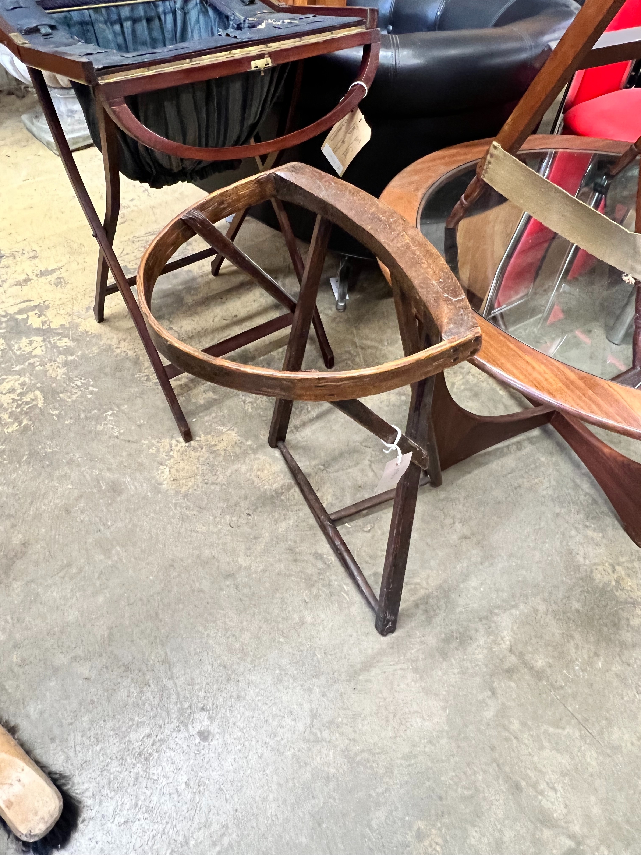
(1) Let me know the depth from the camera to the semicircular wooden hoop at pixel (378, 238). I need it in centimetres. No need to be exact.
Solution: The camera depth at the semicircular wooden hoop at pixel (378, 238) is 73 centimetres.
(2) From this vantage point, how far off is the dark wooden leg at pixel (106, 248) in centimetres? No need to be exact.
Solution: The estimated depth of the dark wooden leg at pixel (106, 248) from the camera is 112 centimetres.
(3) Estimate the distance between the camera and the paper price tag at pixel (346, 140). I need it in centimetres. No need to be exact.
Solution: From the viewpoint of this photo, the paper price tag at pixel (346, 140) is 100 centimetres away.
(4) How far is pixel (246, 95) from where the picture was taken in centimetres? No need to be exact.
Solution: The camera is separated from pixel (246, 95) by 99 centimetres.
